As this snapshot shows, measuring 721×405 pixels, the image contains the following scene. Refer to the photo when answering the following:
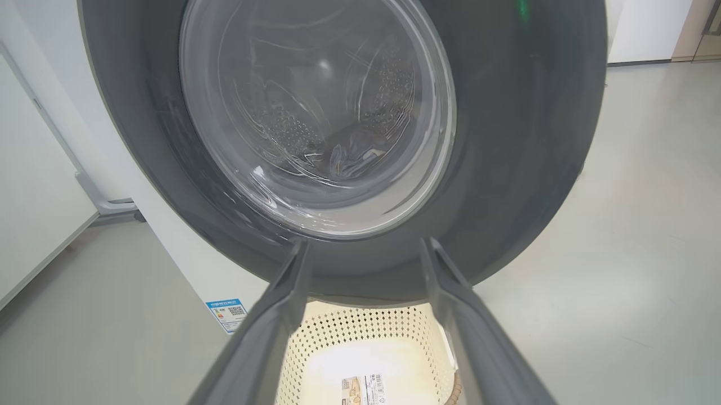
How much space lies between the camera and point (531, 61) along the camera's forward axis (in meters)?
0.184

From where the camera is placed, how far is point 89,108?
0.301 meters

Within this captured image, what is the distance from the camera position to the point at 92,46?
253 millimetres

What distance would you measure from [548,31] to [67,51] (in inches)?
17.45

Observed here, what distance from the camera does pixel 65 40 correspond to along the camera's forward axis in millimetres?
259

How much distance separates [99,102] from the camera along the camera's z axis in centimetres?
29.8

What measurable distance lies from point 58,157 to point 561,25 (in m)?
1.355

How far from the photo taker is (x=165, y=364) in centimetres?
52.8

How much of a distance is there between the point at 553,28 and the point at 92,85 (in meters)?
0.440

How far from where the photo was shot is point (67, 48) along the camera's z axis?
0.862 ft

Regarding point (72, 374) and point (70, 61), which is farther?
point (72, 374)

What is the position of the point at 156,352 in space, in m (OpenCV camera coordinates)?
(-0.422, 0.285, 0.545)

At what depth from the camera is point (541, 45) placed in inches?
6.99

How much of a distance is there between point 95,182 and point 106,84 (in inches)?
39.96

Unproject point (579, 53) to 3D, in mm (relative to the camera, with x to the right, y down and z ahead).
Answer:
(137, -103, 167)

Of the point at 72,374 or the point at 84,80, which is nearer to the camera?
the point at 84,80
